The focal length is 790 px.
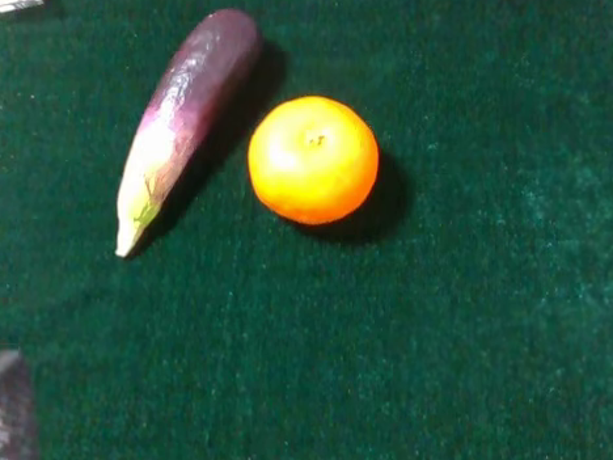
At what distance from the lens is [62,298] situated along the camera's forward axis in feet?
1.53

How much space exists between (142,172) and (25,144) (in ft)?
0.32

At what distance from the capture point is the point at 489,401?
1.404ft

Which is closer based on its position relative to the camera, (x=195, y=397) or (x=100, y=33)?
(x=195, y=397)

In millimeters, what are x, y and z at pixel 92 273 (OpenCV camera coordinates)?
(-127, 25, 470)

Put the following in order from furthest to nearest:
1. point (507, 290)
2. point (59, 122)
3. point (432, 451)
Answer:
point (59, 122) → point (507, 290) → point (432, 451)

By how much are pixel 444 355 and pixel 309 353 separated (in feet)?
0.24

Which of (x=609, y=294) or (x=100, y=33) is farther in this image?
(x=100, y=33)

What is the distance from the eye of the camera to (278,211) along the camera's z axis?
0.45 m

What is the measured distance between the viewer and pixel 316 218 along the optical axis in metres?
0.45

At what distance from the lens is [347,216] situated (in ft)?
1.56

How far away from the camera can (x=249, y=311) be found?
0.46 metres

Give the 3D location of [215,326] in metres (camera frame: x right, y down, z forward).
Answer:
(-0.052, 0.055, 0.453)

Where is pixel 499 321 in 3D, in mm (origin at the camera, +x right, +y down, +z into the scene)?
(108, 51, 444)

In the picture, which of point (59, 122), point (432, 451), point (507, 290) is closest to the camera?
point (432, 451)

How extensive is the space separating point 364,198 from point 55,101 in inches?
8.58

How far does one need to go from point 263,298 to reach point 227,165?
91mm

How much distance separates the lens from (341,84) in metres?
0.51

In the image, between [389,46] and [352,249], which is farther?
[389,46]

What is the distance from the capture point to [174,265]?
469 millimetres

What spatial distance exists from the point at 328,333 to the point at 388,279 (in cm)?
4.7

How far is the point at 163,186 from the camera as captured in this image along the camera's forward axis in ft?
1.53

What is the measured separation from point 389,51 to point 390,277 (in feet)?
0.52
